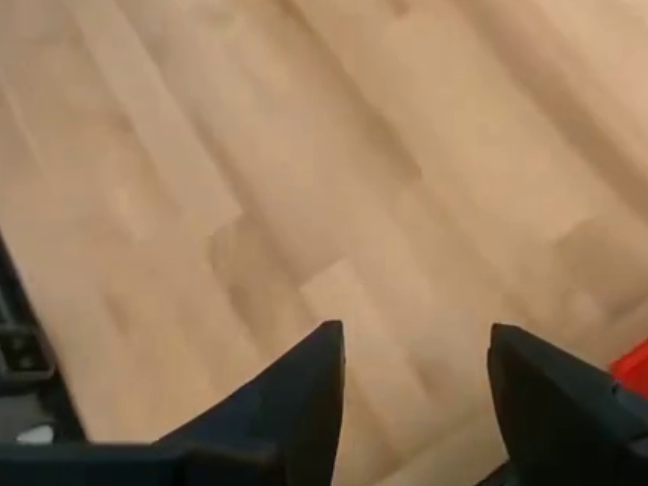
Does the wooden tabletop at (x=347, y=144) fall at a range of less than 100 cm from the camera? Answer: yes
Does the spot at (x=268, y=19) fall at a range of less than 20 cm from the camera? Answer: no
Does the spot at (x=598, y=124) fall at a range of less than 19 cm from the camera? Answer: no
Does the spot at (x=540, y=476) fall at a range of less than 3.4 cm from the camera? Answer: no
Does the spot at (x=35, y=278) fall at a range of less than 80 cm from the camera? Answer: yes
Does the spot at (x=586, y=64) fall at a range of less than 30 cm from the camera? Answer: no
